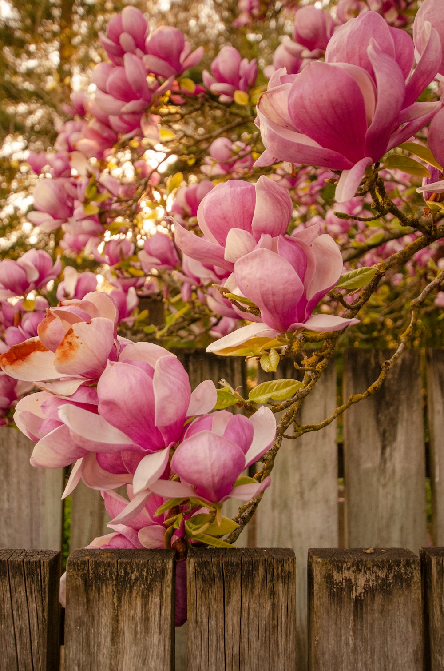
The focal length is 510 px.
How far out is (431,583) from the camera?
2.00ft

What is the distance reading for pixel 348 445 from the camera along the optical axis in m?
1.34

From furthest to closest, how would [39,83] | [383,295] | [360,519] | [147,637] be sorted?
1. [39,83]
2. [383,295]
3. [360,519]
4. [147,637]

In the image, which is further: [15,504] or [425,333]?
[425,333]

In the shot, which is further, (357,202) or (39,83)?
(39,83)

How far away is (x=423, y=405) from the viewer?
1449mm

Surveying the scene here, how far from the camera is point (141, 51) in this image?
1.18 m

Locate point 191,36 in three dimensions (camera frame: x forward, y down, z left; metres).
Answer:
(5.09, -2.99, 0.30)

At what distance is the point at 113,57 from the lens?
1190mm

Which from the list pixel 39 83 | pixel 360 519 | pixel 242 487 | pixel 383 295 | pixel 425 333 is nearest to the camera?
pixel 242 487

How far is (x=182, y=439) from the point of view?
0.48 m

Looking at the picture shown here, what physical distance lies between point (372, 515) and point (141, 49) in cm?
127

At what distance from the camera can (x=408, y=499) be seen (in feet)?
4.35

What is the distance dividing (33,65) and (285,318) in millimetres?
6659

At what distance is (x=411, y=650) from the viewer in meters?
0.61

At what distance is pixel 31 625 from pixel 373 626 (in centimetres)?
41

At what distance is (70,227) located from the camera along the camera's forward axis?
4.21 ft

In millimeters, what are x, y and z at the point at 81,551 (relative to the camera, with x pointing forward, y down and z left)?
(593, 251, 164)

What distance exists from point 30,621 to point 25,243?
16.4 ft

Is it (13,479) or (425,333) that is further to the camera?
(425,333)

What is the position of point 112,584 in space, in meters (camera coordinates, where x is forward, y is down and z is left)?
(0.58, 0.28, 0.12)

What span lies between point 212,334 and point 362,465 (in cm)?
54

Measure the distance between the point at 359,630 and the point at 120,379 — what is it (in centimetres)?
43
